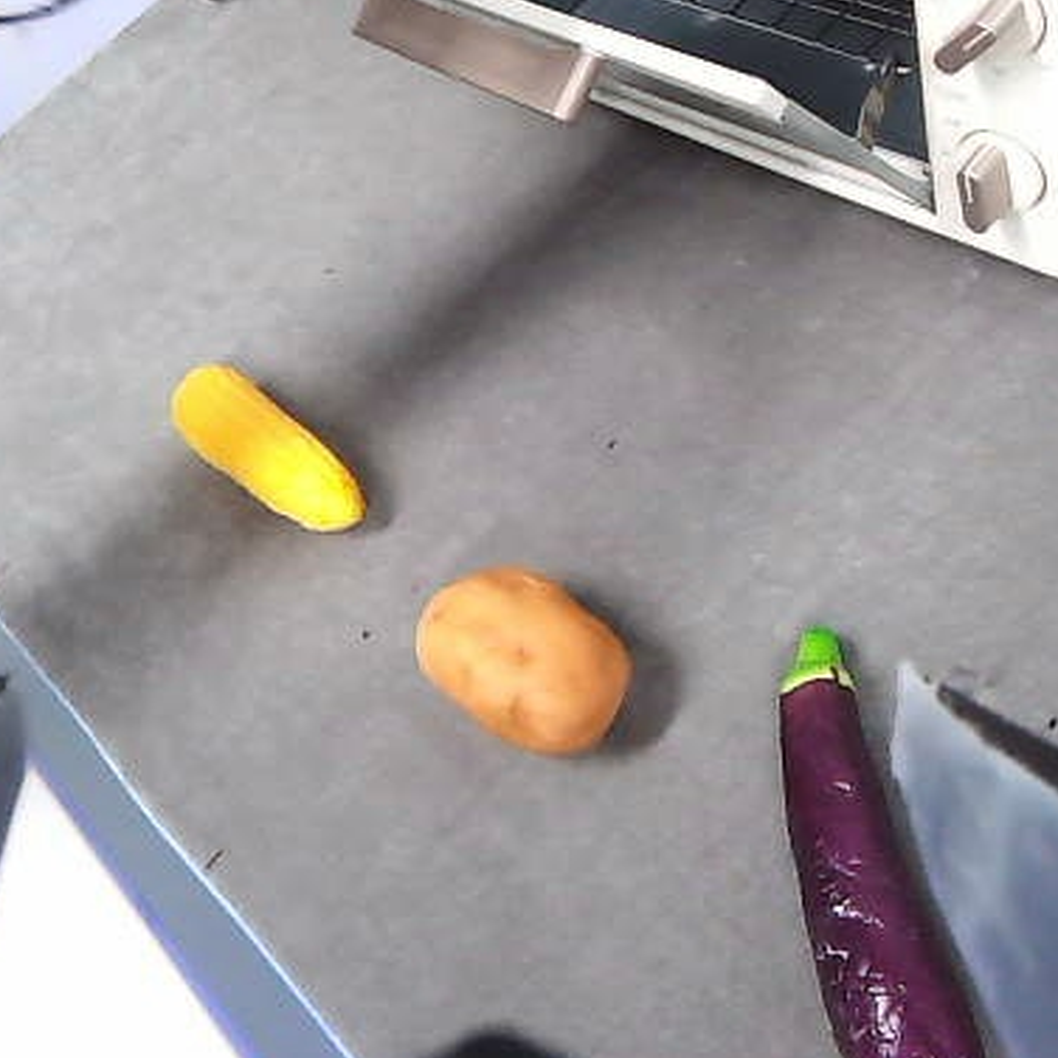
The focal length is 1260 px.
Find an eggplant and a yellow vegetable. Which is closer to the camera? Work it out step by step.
Eggplant: pixel (901, 1028), depth ≈ 38.0 cm
Yellow vegetable: pixel (226, 417), depth ≈ 61.4 cm
Compare the depths: 38.0 < 61.4
Closer to the camera: eggplant
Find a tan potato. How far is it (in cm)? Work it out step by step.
Position in the image: (521, 657)
Edge pixels: (443, 589), (606, 727)
Size in pixels = √((606 − 443)² + (727 − 589)²) = 214 px
Actual size ≈ 8.4 cm
Distance from the camera = focal length × actual size / size in pixels = 1260 × 8.4 / 214 = 49.5 cm
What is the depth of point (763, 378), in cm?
56.6
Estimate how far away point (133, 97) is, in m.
0.86
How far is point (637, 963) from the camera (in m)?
0.45
